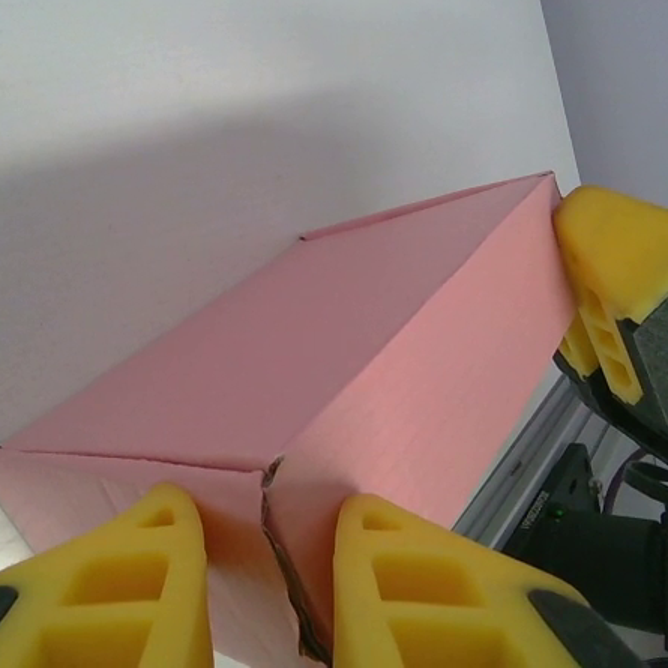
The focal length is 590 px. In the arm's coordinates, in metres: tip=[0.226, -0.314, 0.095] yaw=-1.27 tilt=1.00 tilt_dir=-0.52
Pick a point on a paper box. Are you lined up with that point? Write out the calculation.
Paper box: pixel (376, 361)
Spot straight below the gripper: (282, 526)
Gap right in the picture ≈ 0.010 m
Gap up in the picture ≈ 0.026 m
Picture right, in the arm's axes = (cos(yaw), sin(yaw)) = (cos(-1.27), sin(-1.27)) = (0.296, -0.955)
Picture up, in the arm's axes = (-sin(yaw), cos(yaw)) = (0.955, 0.296)
Move = gap right * picture right + gap up * picture up = 0.010 * (0.296, -0.955) + 0.026 * (0.955, 0.296) = (0.028, -0.002) m
Target = tip + move = (0.226, -0.314) + (0.028, -0.002) = (0.254, -0.316) m
Length of the move = sqrt(0.028^2 + (-0.002)^2) = 0.028 m
Lined up (within 0.02 m)? 0.028 >= 0.02, so no
